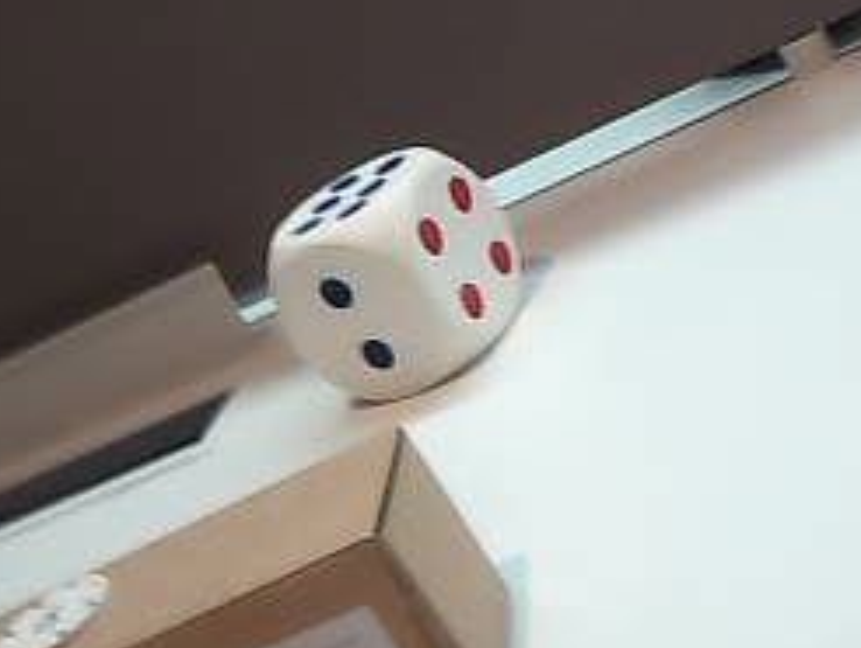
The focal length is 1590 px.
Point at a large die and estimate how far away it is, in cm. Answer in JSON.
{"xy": [397, 278], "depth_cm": 64.7}
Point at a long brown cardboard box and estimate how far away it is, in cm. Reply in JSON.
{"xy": [302, 639], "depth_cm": 43.3}
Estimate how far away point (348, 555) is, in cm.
42.2
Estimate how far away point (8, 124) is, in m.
0.84
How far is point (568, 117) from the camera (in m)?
0.79
